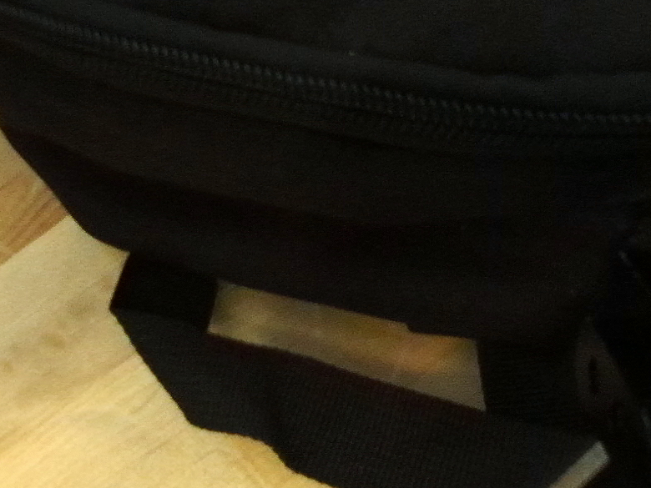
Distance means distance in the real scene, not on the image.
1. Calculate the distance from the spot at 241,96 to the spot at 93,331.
120 millimetres.
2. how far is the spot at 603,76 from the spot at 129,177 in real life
108 millimetres.
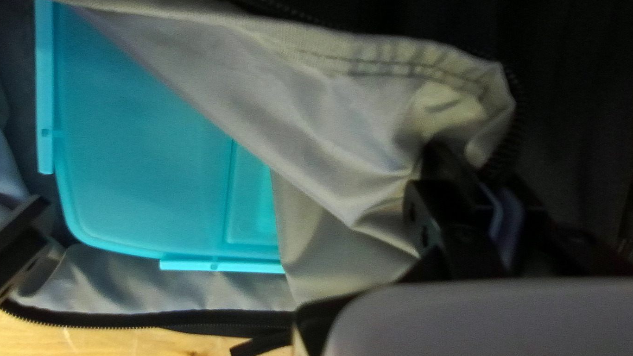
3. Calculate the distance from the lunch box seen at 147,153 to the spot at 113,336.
195 millimetres.
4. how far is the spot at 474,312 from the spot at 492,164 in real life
72 millimetres.
